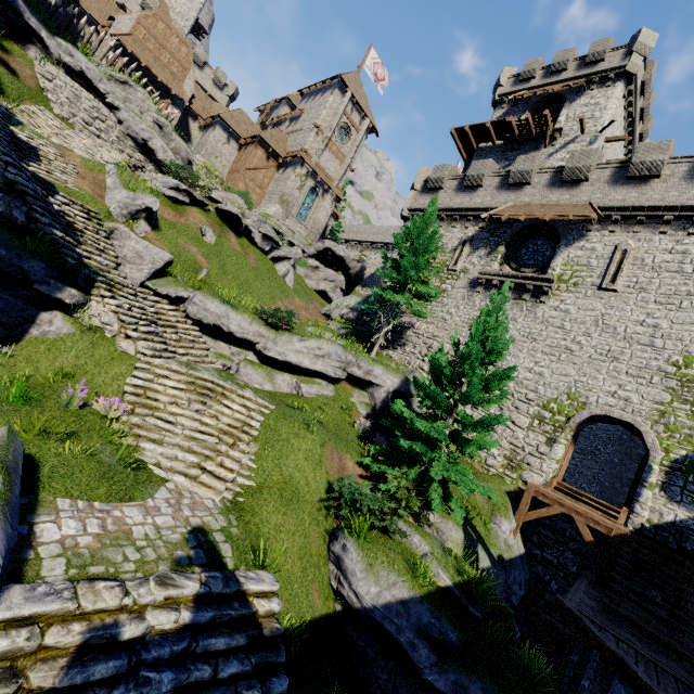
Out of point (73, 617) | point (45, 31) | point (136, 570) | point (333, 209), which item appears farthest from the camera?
point (333, 209)

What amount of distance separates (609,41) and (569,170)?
17266mm

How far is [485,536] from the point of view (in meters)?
12.2

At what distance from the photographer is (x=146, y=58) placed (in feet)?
91.6

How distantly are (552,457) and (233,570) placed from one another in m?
14.7

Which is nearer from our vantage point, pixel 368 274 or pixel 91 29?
pixel 91 29

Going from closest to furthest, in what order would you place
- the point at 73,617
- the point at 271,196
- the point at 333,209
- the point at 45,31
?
the point at 73,617 → the point at 45,31 → the point at 271,196 → the point at 333,209

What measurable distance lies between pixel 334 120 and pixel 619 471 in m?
37.1

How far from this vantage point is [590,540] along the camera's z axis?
12.1 m

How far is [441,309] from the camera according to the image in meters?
22.1

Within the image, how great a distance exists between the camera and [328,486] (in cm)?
980

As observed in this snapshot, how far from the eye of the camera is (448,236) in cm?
2377

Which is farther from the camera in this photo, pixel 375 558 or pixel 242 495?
pixel 242 495

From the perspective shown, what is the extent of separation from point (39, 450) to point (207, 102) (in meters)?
40.6

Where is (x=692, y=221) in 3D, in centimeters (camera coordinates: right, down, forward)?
(1554, -563, 1561)

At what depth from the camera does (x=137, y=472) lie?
7.57 metres

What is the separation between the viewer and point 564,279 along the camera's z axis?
18.3 metres

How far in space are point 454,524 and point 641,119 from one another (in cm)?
3790

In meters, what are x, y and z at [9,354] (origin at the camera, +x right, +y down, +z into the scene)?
(-8.91, 0.19, 9.16)

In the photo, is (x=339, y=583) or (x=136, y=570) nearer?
(x=136, y=570)

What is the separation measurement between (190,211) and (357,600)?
66.5ft

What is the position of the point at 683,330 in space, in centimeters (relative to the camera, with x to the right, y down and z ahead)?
(1425, -71, 1469)

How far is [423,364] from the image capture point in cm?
2062
